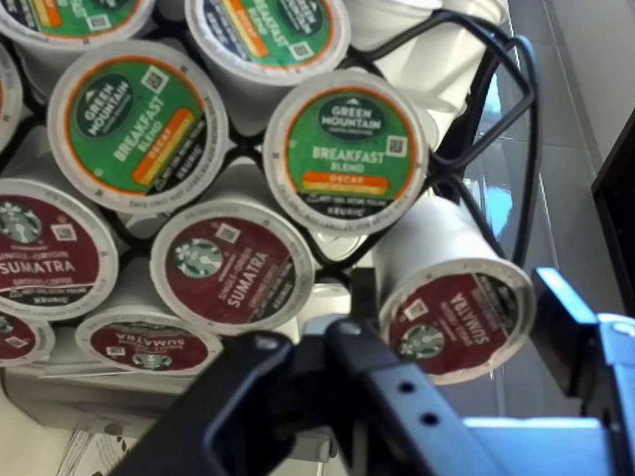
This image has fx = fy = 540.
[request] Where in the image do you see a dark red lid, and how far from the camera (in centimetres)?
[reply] [452, 301], 15.1 cm
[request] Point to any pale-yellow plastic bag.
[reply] I don't see the pale-yellow plastic bag anywhere in the frame.
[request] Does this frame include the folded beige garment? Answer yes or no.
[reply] No
